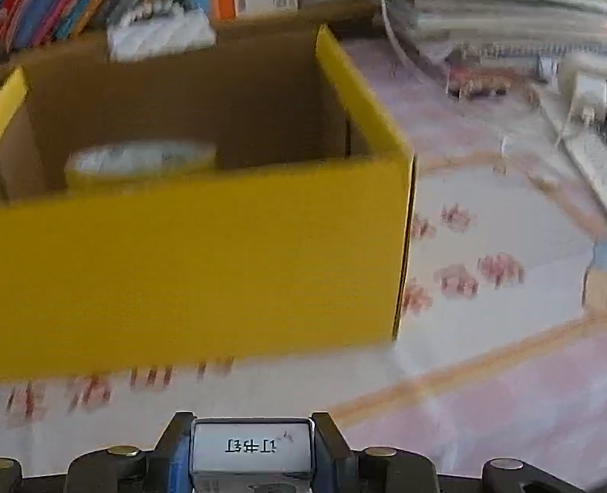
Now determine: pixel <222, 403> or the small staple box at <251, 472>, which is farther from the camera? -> pixel <222, 403>
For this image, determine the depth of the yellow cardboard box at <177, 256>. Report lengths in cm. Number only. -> 26.0
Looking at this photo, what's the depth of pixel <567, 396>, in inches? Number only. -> 11.5
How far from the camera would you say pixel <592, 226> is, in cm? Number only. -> 41.3
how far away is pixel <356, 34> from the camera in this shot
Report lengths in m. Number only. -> 0.781
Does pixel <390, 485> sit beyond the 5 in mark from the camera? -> no
